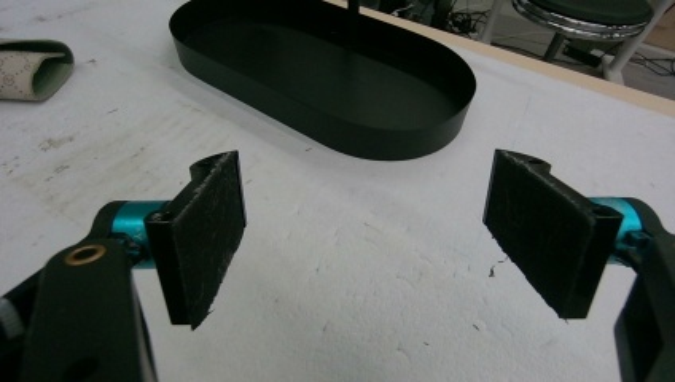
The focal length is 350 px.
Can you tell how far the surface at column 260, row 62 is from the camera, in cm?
Somewhere near 33.6 cm.
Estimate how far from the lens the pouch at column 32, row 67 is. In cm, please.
About 27.0 cm.
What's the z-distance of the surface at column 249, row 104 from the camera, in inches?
It's roughly 11.3 in from the lens.
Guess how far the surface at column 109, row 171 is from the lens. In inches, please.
Looks like 9.2 in.
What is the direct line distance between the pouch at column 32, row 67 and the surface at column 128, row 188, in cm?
Best guess: 14.6 cm.
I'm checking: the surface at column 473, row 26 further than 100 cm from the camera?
yes
